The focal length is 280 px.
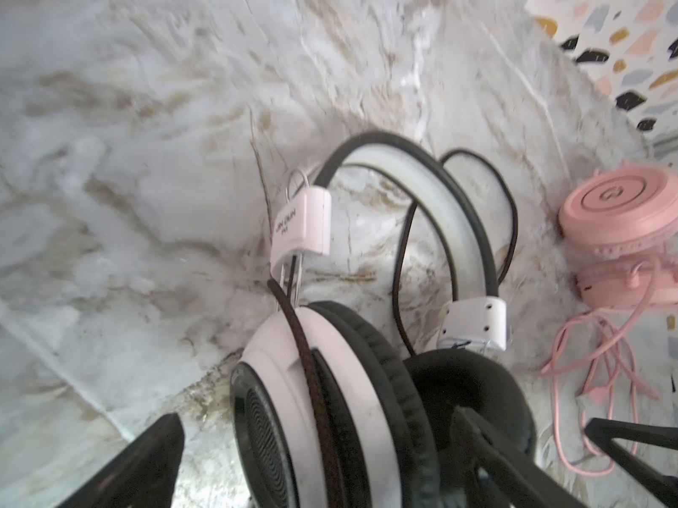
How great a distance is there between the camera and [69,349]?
0.122 meters

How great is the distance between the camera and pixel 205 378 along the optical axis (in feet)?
0.491

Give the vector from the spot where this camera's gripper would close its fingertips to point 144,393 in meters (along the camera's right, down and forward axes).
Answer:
(-0.091, 0.011, 0.043)

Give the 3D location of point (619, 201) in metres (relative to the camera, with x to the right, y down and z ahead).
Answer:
(0.294, -0.051, 0.326)

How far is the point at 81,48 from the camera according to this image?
141 millimetres

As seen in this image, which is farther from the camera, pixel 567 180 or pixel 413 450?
pixel 567 180

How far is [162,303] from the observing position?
0.144 meters

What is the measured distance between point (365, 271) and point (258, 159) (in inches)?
4.13

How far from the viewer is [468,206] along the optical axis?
23.0 centimetres

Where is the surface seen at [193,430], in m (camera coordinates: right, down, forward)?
(-0.078, 0.088, 0.143)

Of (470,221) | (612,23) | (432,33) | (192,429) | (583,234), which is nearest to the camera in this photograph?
(192,429)

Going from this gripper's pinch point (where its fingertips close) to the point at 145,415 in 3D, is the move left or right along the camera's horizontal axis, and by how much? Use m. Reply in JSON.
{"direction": "left", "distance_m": 0.090}

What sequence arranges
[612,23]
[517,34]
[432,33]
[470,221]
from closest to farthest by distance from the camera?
[470,221], [432,33], [517,34], [612,23]

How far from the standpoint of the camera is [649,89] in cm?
55.2

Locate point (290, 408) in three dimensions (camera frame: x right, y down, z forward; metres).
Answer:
(-0.017, 0.049, 0.093)

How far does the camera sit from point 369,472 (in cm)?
8.3

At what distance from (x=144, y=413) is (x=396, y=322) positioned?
0.169 metres

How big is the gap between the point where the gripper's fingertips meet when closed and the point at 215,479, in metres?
0.101

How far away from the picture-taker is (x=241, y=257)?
0.169 meters

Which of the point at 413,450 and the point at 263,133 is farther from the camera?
the point at 263,133

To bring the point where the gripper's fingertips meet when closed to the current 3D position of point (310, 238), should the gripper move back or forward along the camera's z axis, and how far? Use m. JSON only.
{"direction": "forward", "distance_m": 0.044}

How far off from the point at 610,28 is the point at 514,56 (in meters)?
0.219

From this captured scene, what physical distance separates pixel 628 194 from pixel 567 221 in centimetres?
5.3

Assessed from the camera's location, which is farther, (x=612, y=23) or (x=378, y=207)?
(x=612, y=23)

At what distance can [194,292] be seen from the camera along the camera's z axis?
0.153 m

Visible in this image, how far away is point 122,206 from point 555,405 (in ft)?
1.417

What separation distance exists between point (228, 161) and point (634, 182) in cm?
41.5
